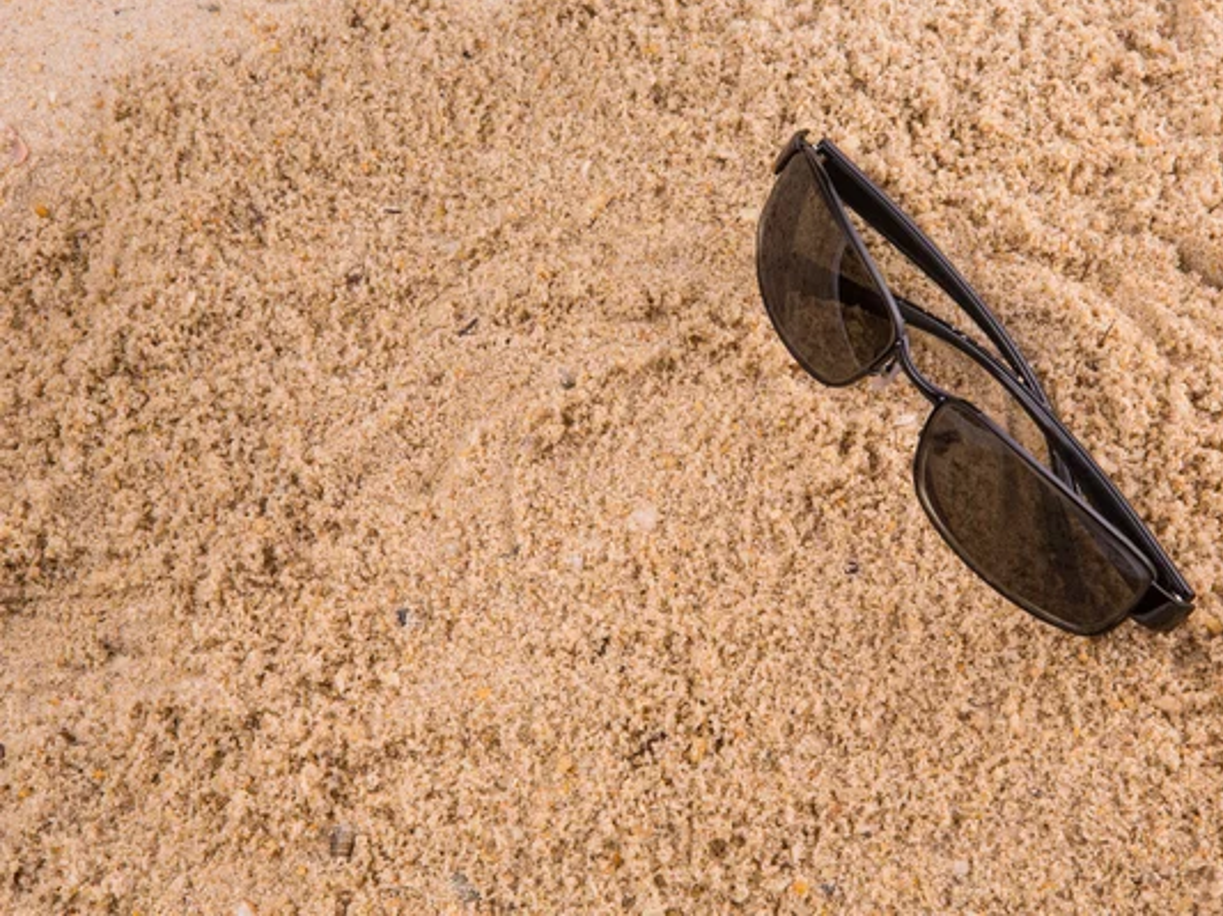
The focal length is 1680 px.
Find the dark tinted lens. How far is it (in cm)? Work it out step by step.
Position in the image: (1022, 524)
Opposite edges: (923, 432), (1120, 616)
Apparent size = sqrt((1120 - 923)^2 + (616 - 432)^2) = 270 px
True size ≈ 5.9 cm
Depth = focal length * true size / apparent size = 1680 * 5.9 / 270 = 36.7 cm
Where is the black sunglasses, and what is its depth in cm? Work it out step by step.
Position in the image: (957, 444)
Opposite edges: (779, 159), (1150, 627)
Apparent size = sqrt((1150 - 779)^2 + (627 - 159)^2) = 597 px
True size ≈ 13.1 cm
Depth = focal length * true size / apparent size = 1680 * 13.1 / 597 = 36.9 cm
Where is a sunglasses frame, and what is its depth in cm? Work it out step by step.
Position in the image: (1010, 375)
Opposite edges: (790, 141), (1171, 627)
Apparent size = sqrt((1171 - 790)^2 + (627 - 141)^2) = 618 px
True size ≈ 13.7 cm
Depth = focal length * true size / apparent size = 1680 * 13.7 / 618 = 37.2 cm
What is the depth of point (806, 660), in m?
0.370
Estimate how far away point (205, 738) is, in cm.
37.4
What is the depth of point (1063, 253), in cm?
39.5
